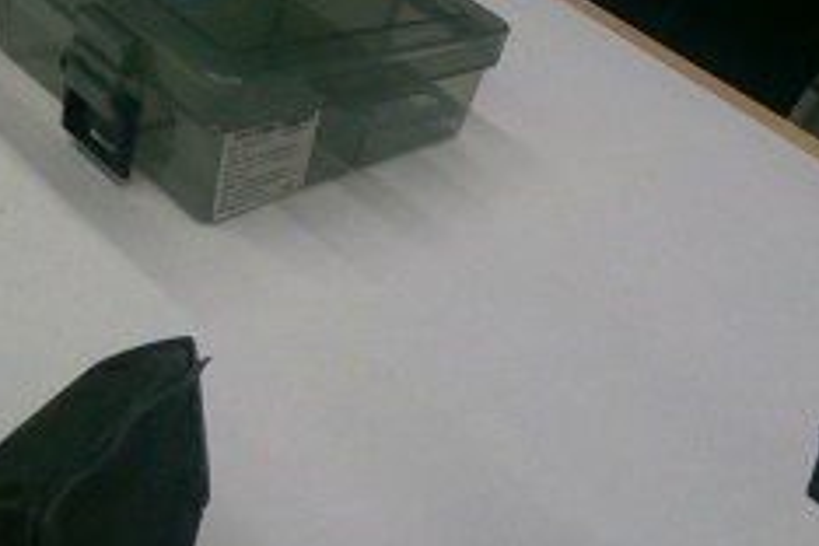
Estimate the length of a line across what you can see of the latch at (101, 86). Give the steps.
Actual size ≈ 4.0 cm
Opposite edges: (101, 12), (101, 162)
Size in the image = 162 - 12 = 150 px
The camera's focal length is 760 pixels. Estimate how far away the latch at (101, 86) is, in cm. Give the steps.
Distance = focal length × actual size / size in the image = 760 × 4.0 / 150 = 20.3 cm
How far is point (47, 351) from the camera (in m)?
0.169
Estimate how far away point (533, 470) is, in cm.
19.1
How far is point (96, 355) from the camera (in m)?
0.172
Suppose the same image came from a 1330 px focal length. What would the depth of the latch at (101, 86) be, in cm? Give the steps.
Distance = focal length × actual size / size in the image = 1330 × 4.0 / 150 = 35.5 cm
